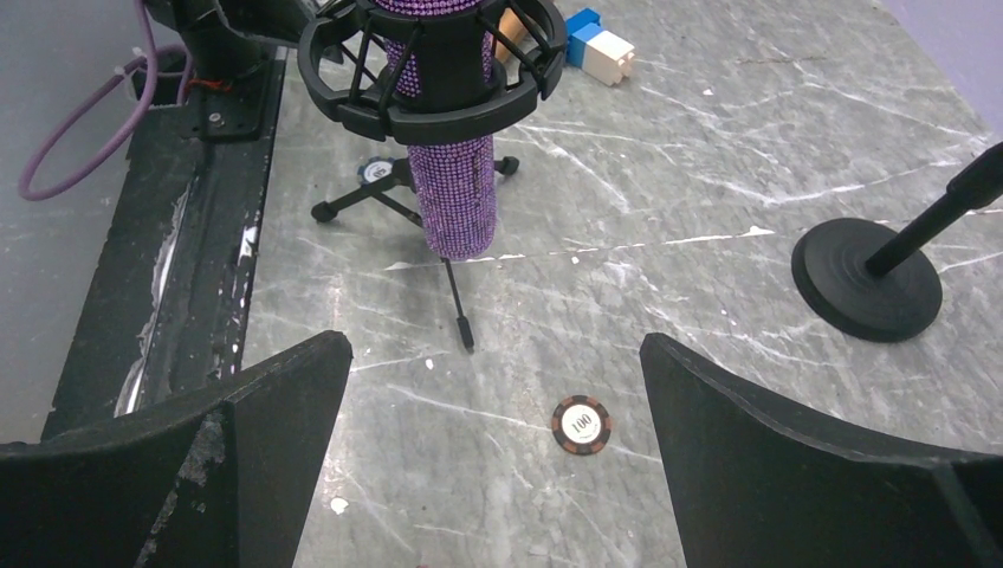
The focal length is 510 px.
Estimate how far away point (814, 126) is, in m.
0.507
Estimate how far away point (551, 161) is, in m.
0.473
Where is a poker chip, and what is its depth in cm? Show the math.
Pixel: (580, 420)
Opposite edges: (551, 425), (610, 425)
Apparent size = 610 − 551 = 59 px
True size ≈ 4.0 cm
Distance from the camera = focal length × true size / apparent size = 510 × 4.0 / 59 = 34.6 cm
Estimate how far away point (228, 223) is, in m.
0.427
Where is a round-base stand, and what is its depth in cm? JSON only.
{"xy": [879, 308], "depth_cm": 38.3}
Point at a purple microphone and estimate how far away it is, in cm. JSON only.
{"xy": [454, 166], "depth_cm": 22.0}
